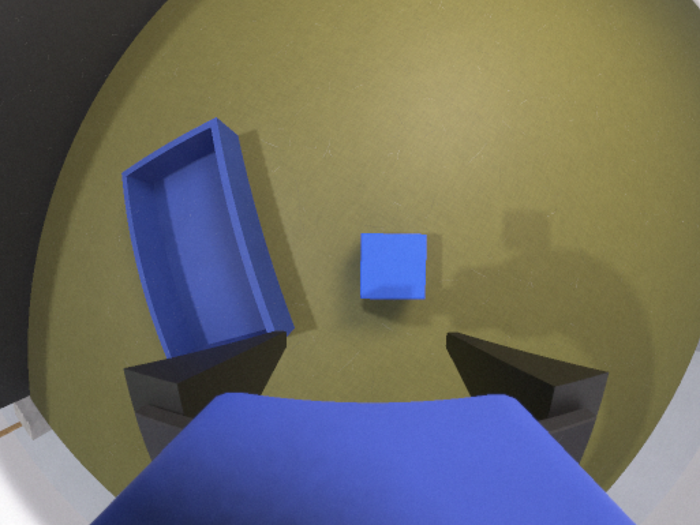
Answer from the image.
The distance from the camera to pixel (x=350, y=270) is 24.0 cm.
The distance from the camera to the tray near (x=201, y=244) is 24.4 cm.
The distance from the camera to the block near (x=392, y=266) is 19.3 cm.
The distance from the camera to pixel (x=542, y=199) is 22.5 cm.
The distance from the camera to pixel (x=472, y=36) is 21.8 cm.
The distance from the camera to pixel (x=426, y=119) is 22.8 cm.
